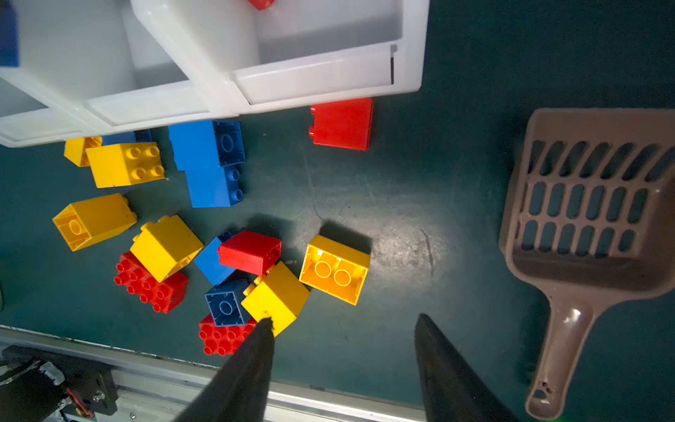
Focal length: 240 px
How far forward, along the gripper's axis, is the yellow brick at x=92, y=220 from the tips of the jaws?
4.7 in ahead.
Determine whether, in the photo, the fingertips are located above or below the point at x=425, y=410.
In the photo, the fingertips are above the point at x=425, y=410.
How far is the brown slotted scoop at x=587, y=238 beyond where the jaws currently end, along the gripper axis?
Estimated 2.5 in.
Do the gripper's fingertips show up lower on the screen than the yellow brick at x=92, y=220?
Yes.
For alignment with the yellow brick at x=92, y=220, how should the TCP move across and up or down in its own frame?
Move the gripper 8.6 in to the left and 1.1 in down.
